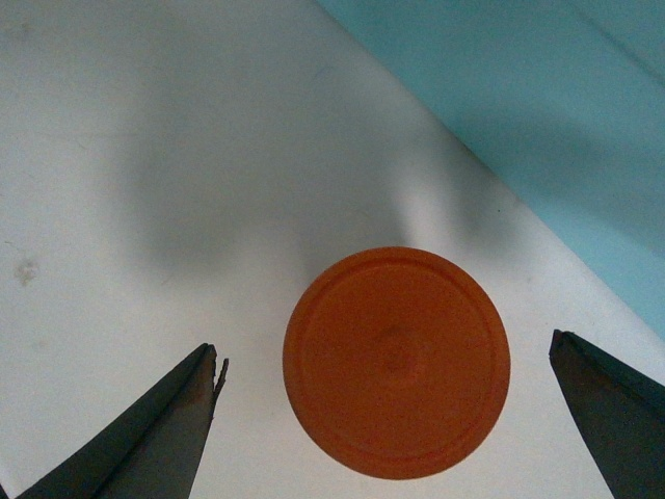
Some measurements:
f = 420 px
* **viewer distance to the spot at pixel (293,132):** 18.0 centimeters
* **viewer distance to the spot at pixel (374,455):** 8.1 centimeters
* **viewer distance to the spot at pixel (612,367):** 8.2 centimeters
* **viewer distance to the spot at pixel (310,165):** 17.7 centimeters
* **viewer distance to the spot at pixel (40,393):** 16.2 centimeters
